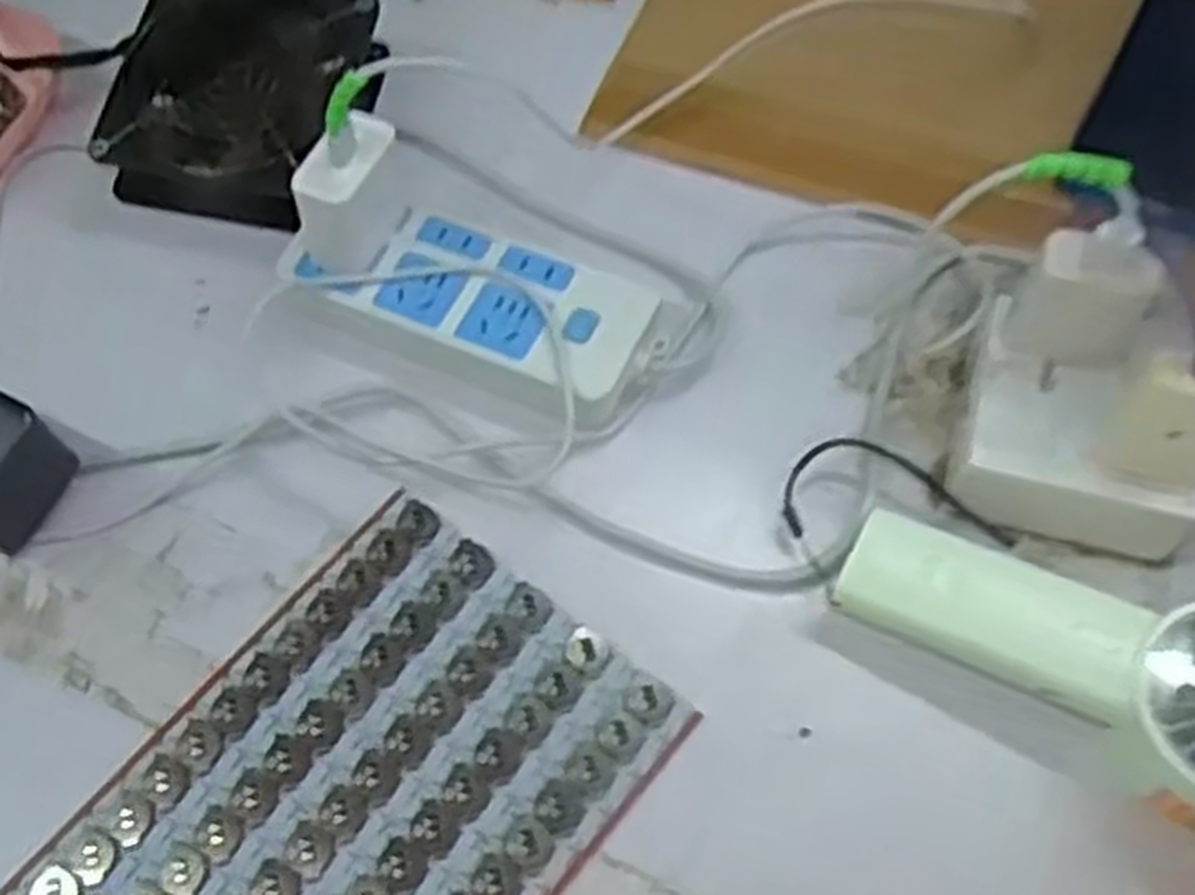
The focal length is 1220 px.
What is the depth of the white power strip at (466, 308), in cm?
55.6
